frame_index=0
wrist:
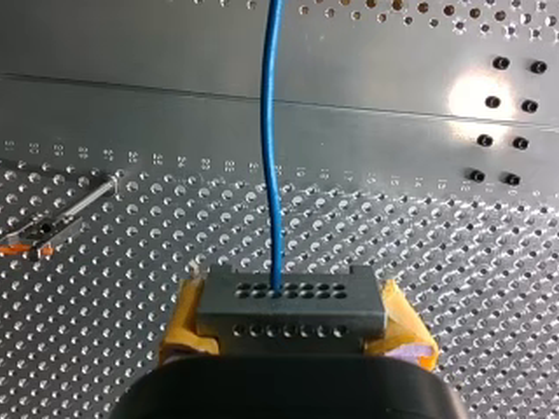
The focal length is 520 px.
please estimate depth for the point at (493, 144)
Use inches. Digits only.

17.1

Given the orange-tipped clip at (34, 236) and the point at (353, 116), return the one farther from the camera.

point at (353, 116)

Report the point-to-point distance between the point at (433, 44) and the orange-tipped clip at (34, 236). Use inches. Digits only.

12.5

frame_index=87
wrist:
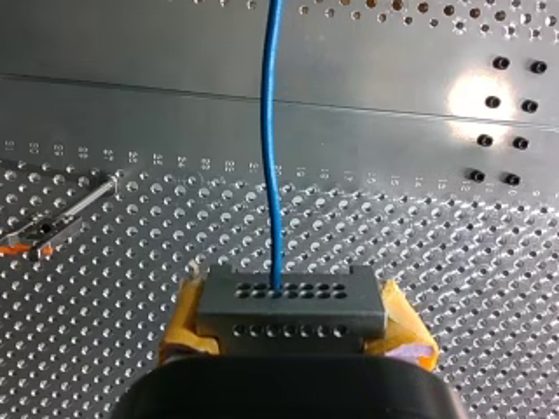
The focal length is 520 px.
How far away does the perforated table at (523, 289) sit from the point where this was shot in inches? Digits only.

18.5

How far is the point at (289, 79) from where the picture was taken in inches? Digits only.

16.5

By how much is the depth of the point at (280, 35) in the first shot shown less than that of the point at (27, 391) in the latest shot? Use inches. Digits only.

3.5

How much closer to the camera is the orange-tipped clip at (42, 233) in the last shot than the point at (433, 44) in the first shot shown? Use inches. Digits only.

3.7

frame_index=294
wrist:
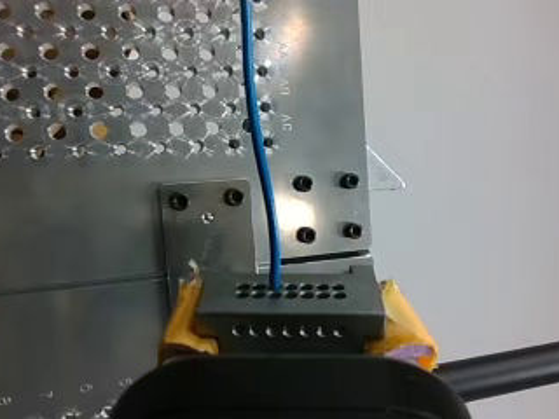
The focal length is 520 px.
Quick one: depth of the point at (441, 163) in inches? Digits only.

14.9

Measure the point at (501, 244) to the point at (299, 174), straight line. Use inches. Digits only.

7.3

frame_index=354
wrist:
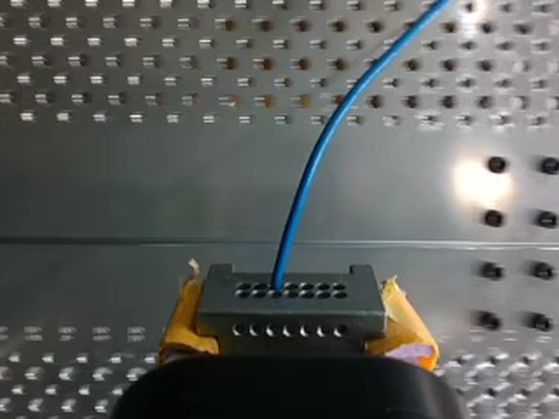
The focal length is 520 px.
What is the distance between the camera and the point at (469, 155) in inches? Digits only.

11.6

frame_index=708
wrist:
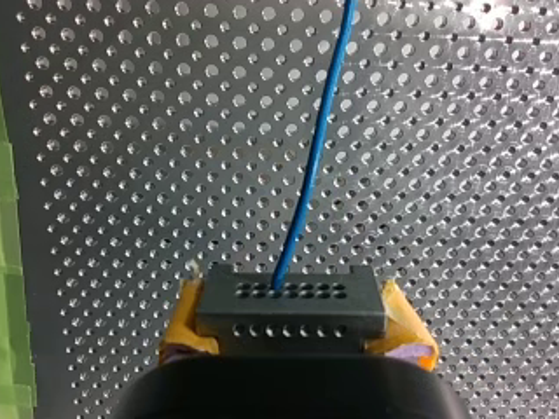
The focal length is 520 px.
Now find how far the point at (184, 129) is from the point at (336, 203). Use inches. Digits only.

5.3

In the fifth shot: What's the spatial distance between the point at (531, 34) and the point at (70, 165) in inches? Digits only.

13.9

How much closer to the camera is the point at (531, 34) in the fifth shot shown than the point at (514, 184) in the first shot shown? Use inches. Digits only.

2.5

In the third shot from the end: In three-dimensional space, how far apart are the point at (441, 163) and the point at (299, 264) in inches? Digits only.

5.5

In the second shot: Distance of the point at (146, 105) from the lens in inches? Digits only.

16.8

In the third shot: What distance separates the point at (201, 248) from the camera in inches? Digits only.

11.4

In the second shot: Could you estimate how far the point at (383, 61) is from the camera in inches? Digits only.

16.4

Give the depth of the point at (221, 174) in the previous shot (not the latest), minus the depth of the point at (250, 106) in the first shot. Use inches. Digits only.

-5.1

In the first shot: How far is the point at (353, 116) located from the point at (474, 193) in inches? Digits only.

4.8

